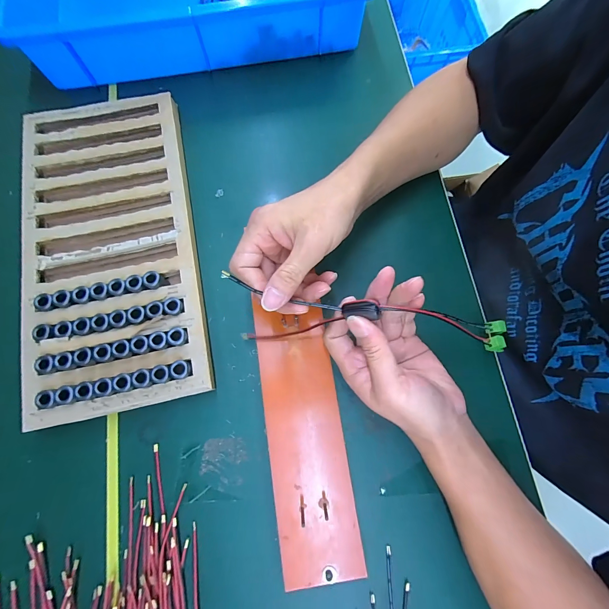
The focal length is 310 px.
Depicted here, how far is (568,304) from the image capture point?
0.261 metres

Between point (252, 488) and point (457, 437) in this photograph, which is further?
point (252, 488)

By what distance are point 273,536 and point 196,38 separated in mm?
535

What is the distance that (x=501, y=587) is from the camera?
226 mm

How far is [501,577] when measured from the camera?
22.7 cm

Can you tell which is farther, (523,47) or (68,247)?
(68,247)

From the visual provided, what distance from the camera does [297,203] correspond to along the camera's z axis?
25.3 centimetres

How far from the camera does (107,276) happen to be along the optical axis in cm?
31.0

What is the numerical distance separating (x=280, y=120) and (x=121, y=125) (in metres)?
0.190

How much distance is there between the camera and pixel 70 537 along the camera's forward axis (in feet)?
0.913

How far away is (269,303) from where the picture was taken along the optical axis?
9.84 inches

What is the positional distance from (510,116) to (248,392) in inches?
15.08

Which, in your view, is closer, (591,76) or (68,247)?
(591,76)

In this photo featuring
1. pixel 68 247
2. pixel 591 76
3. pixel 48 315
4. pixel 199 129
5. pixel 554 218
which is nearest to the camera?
pixel 591 76

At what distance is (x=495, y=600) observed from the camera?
9.01 inches

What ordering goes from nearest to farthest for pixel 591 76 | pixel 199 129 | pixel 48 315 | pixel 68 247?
pixel 591 76, pixel 48 315, pixel 68 247, pixel 199 129

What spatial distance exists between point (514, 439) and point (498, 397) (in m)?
0.038

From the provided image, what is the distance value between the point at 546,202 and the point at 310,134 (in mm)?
278

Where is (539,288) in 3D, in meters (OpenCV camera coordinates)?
(0.229, -0.016, 0.299)

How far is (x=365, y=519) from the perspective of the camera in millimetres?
282

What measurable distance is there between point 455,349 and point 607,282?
0.422 ft

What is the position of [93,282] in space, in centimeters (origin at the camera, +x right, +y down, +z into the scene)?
(-21.4, -2.3, 31.1)

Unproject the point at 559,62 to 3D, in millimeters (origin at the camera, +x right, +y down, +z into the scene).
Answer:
(199, -188, 239)
